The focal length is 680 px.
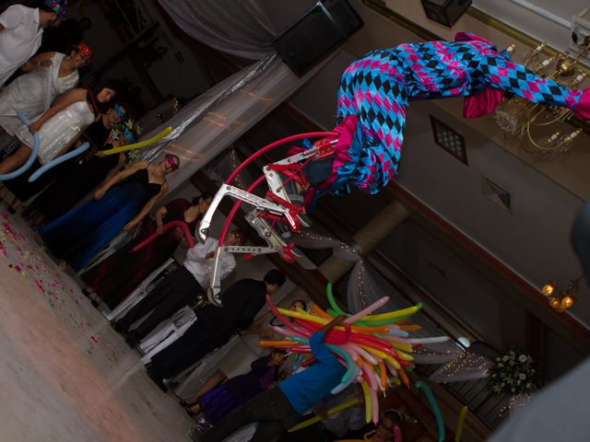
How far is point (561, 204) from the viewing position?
3.86 meters

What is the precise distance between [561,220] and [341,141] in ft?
6.24

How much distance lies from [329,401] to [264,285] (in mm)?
884

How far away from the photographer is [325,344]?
11.2ft

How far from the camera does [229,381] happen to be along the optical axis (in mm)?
4684

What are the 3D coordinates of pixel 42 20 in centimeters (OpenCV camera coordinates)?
(-142, -113, 387)

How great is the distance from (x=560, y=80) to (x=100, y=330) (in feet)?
10.2

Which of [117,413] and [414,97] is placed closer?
[414,97]

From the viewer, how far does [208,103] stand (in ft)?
14.8

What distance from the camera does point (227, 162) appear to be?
20.9 feet

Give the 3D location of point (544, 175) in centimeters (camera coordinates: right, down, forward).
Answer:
(138, -25, 380)

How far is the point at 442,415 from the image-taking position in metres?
4.46

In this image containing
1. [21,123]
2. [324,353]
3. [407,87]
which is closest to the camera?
[407,87]

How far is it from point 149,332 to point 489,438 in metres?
4.26

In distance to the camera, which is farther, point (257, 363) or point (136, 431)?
point (257, 363)

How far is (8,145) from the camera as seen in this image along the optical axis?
14.4 feet

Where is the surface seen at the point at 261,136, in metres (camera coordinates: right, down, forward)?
(-0.36, -0.90, 7.27)

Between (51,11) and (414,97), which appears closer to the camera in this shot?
(414,97)

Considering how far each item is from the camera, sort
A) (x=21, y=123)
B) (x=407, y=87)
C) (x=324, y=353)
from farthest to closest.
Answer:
(x=21, y=123) > (x=324, y=353) > (x=407, y=87)

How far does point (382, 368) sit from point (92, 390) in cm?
151

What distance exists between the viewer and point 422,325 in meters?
5.64

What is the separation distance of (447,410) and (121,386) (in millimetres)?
2087

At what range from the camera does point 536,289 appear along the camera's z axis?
474 cm
